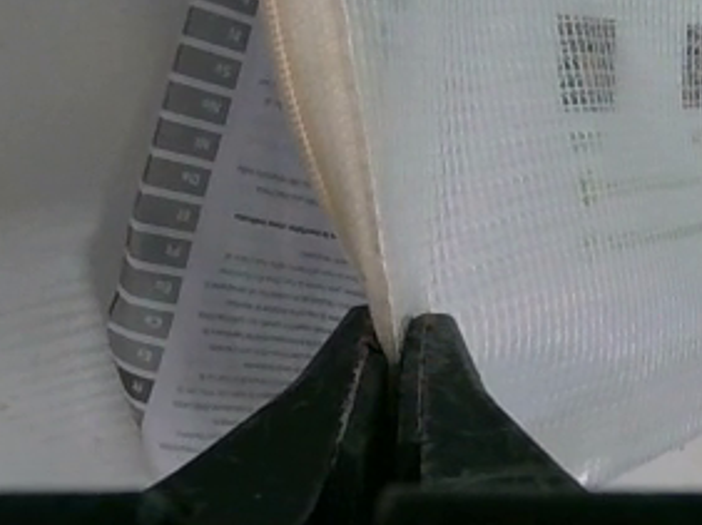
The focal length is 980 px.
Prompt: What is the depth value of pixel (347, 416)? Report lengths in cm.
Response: 10.1 cm

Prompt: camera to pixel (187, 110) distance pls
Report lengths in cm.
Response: 21.2 cm

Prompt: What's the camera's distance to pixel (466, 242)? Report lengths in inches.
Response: 8.5 in

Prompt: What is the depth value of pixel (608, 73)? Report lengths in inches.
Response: 8.9 in

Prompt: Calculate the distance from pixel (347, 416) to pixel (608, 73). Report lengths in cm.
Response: 15.1 cm

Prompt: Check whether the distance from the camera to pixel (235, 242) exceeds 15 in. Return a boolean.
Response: False

